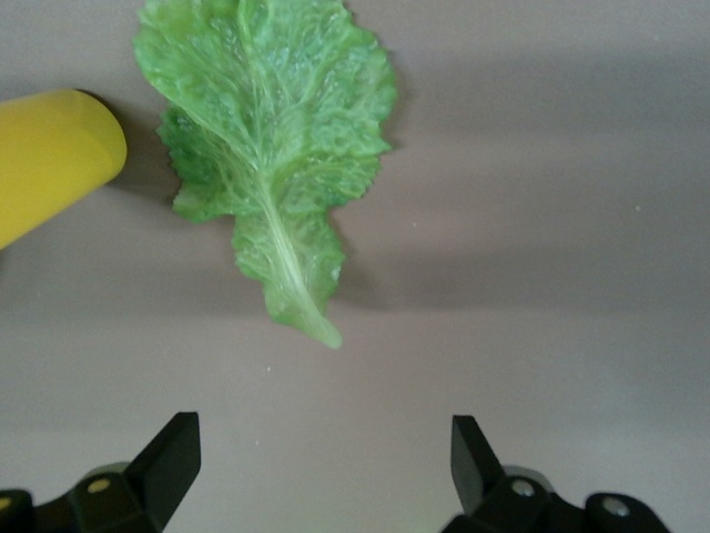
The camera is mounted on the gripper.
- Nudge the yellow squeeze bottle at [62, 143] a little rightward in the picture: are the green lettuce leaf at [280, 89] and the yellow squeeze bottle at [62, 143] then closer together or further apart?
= closer together
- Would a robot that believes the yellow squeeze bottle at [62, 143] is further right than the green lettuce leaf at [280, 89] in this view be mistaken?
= yes
